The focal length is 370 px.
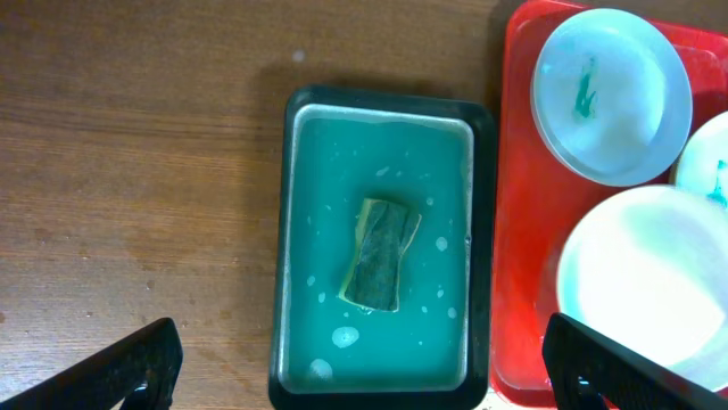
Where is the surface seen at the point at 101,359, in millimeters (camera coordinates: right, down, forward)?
(-51, 29, 70)

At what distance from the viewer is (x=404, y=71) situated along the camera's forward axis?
1.194 ft

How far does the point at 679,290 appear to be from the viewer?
374 mm

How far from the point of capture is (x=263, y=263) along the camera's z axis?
327 mm

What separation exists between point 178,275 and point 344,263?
142mm

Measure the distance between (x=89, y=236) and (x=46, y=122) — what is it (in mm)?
101

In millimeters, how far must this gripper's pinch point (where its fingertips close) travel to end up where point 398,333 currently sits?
257

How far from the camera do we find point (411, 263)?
1.126 ft

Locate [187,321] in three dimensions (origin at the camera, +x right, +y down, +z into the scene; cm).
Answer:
(-15.3, 9.9, 31.3)

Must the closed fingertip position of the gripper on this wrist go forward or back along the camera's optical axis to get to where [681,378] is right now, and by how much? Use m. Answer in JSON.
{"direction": "back", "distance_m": 0.033}

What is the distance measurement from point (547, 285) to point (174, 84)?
1.319 ft

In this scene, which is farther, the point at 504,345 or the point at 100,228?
the point at 504,345

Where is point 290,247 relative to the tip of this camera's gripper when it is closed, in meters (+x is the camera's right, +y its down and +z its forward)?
(-0.066, 0.003, 0.230)

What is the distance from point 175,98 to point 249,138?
72mm

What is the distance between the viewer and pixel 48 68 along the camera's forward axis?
306 mm

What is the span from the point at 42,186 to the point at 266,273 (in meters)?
0.195

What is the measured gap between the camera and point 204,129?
1.066ft

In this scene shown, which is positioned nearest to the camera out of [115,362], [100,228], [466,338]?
[115,362]

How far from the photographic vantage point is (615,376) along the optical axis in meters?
0.070

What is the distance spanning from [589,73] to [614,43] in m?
0.045

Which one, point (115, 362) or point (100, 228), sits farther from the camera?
point (100, 228)

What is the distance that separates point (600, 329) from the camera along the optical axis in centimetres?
36.2

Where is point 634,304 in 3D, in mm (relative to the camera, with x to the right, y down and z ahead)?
(271, 100, 370)

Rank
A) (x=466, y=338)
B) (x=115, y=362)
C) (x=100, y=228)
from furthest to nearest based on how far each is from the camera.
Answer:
(x=466, y=338)
(x=100, y=228)
(x=115, y=362)

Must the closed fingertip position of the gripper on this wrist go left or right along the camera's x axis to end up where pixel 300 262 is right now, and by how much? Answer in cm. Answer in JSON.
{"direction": "left", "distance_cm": 5.7}

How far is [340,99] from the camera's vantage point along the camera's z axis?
1.096 ft
